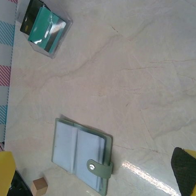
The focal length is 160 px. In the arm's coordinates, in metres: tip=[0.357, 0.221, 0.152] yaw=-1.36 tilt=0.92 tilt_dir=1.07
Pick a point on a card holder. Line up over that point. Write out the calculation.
Card holder: pixel (81, 153)
Spot straight below the gripper: (176, 134)
Error right in the image ≈ -0.165 m
Error up in the image ≈ -0.048 m
Image right, in the arm's axes = (cos(yaw), sin(yaw)) = (cos(-1.36), sin(-1.36)) = (0.209, -0.978)
Image up, in the arm's axes = (-sin(yaw), cos(yaw)) = (0.978, 0.209)
Move = error right × image right + error up × image up = -0.165 × (0.209, -0.978) + (-0.048) × (0.978, 0.209) = (-0.081, 0.151) m
Target = tip + move = (0.357, 0.221) + (-0.081, 0.151) = (0.276, 0.372) m
Distance to move = √((-0.081)² + 0.151²) = 0.171 m
Lined up to begin with (within 0.02 m)? 0.171 ≥ 0.02, so no
